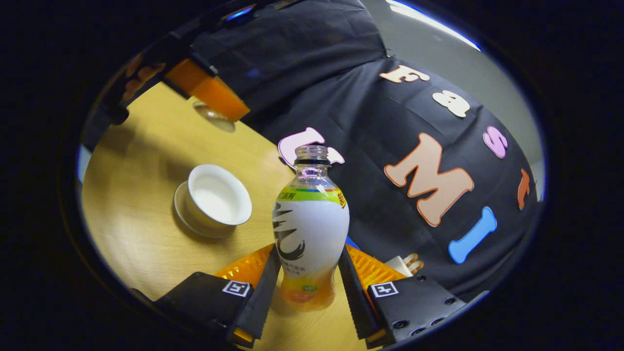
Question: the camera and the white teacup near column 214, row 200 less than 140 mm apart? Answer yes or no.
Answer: No.

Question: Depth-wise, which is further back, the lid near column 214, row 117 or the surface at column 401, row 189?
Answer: Probably the surface at column 401, row 189.

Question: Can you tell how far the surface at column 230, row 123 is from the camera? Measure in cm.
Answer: It's about 17.9 cm away.

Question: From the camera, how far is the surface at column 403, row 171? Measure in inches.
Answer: Approximately 24.7 in.

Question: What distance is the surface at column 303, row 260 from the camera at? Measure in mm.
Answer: 110 mm or so.

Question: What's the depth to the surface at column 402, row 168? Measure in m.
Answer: 0.630 m from the camera.

